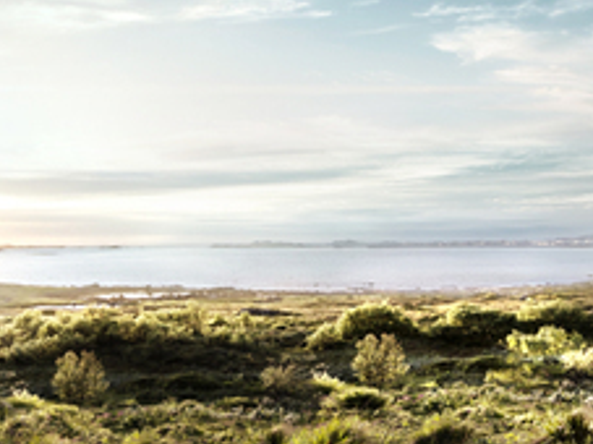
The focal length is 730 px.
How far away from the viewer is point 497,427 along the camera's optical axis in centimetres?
1138

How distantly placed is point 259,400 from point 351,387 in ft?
6.49

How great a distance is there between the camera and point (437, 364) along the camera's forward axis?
68.9 ft

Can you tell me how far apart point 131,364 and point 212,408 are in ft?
31.9

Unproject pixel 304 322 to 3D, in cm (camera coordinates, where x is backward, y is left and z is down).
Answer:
(-3615, -3, 495)

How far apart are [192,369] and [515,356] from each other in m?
9.16

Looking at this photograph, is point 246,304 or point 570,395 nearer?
point 570,395

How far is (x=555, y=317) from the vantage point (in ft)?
96.3

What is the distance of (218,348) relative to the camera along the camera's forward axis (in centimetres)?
2552

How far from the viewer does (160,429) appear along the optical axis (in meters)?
11.7

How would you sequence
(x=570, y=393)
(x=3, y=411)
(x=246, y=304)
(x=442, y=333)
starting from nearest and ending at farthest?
(x=3, y=411) < (x=570, y=393) < (x=442, y=333) < (x=246, y=304)

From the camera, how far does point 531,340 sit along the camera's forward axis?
24.2 m

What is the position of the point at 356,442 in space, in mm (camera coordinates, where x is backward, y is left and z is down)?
(-9641, -673, 2851)

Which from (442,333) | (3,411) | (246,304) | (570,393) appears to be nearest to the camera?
(3,411)

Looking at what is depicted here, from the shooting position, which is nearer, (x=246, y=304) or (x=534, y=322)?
(x=534, y=322)

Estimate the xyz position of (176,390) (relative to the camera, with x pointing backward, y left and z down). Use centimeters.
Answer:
(-1754, 305, 411)

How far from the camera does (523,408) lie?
13236 millimetres

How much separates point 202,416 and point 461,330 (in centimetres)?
1634

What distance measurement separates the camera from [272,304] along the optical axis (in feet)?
215

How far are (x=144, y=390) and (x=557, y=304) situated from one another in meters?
19.2

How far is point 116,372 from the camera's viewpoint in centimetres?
2181

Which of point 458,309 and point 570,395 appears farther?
point 458,309

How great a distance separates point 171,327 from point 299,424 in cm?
1774
